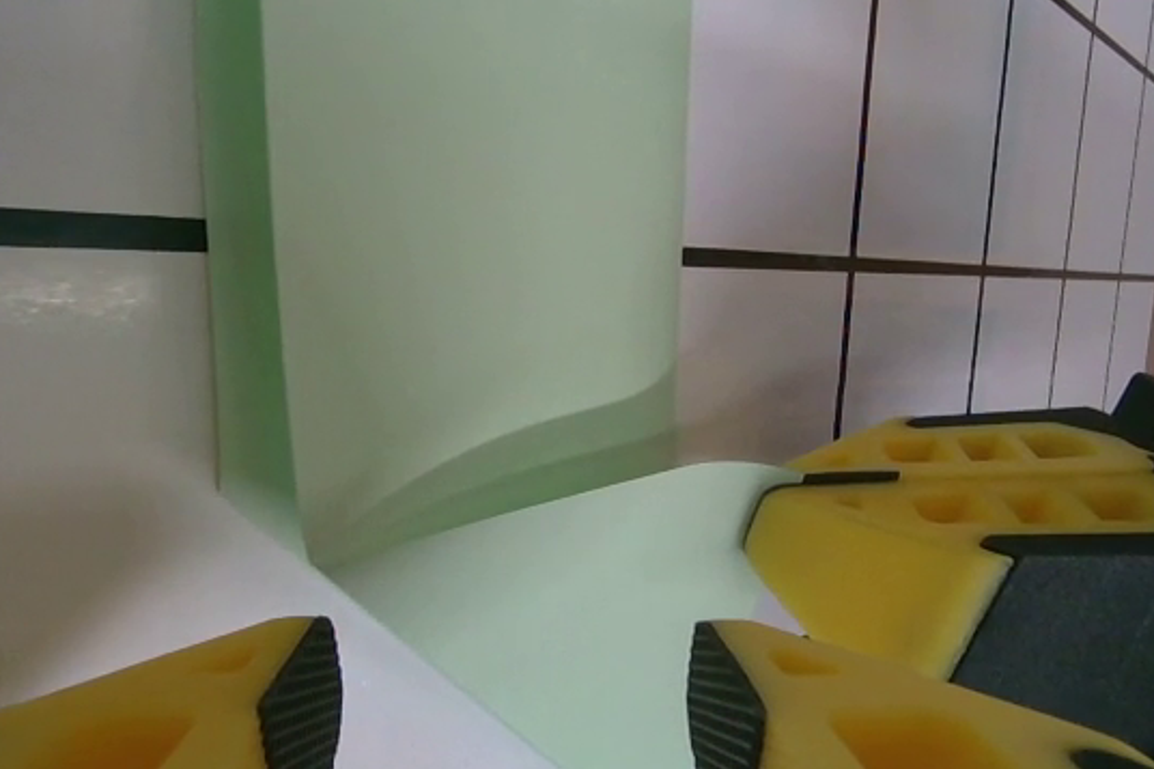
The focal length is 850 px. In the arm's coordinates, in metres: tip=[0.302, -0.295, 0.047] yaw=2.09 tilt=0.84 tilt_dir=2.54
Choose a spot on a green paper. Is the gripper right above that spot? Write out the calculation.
Green paper: pixel (556, 610)
Going straight down, the gripper lands at: (328, 566)
Error right in the picture ≈ 0.042 m
Error up in the picture ≈ -0.018 m
Picture right, in the arm's axes = (cos(yaw), sin(yaw)) = (cos(2.09), sin(2.09)) = (-0.496, 0.868)
Picture up, in the arm's axes = (-sin(yaw), cos(yaw)) = (-0.868, -0.496)
Move = error right * picture right + error up * picture up = 0.042 * (-0.496, 0.868) + (-0.018) * (-0.868, -0.496) = (-0.005, 0.045) m
Target = tip + move = (0.302, -0.295) + (-0.005, 0.045) = (0.297, -0.250) m
Distance to move = sqrt((-0.005)^2 + 0.045^2) = 0.045 m
Lined up (within 0.02 m)? 0.045 >= 0.02, so no
